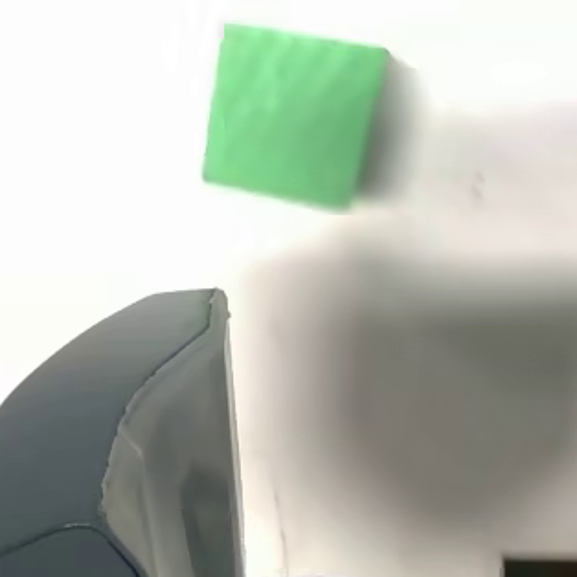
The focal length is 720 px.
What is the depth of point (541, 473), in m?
0.242
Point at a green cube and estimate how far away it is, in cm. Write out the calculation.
Pixel: (294, 114)
Opposite edges: (279, 195), (306, 35)
Size in pixels = sqrt((306 - 279)**2 + (195 - 35)**2) = 162 px
True size ~ 3.7 cm
Distance = focal length * true size / size in pixels = 720 * 3.7 / 162 = 16.4 cm
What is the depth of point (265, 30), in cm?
16.7
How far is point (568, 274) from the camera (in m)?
0.214
